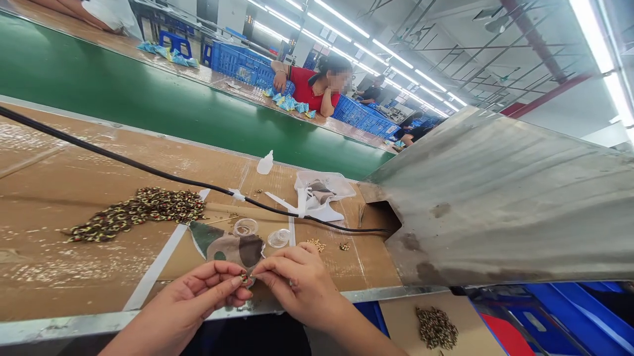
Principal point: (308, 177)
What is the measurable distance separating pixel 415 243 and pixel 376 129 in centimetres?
149.3

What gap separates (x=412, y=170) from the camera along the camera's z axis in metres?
0.425

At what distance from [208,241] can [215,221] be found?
0.045 m

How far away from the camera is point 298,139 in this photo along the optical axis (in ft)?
5.047

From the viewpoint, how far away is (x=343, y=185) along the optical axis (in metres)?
0.515

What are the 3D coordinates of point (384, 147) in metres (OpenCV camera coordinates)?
(0.725, -0.382, 1.503)

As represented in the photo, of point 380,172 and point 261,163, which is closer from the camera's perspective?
point 261,163

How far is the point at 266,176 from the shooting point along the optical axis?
43.2 cm

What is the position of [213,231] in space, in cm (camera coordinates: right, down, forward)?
(-15.9, 11.9, 26.2)

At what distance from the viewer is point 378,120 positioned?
1499mm

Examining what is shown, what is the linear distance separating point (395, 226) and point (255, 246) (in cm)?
41.6

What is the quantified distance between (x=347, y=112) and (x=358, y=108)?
0.417 ft

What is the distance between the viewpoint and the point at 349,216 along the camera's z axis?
1.467ft

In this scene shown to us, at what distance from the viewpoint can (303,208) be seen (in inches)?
13.29

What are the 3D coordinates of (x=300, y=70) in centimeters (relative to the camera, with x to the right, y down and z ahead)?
(-5.5, -98.4, 108.7)

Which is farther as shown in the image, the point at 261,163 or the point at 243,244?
the point at 261,163

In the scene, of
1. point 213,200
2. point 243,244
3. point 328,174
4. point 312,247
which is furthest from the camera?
point 328,174

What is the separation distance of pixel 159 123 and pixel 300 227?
39.14 inches

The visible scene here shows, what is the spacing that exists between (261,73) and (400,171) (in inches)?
47.20

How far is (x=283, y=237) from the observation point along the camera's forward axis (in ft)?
0.917

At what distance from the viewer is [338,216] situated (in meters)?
0.399

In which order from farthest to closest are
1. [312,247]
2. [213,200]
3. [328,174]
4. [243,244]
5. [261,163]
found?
[328,174] > [261,163] > [213,200] > [243,244] > [312,247]

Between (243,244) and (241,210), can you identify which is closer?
(243,244)
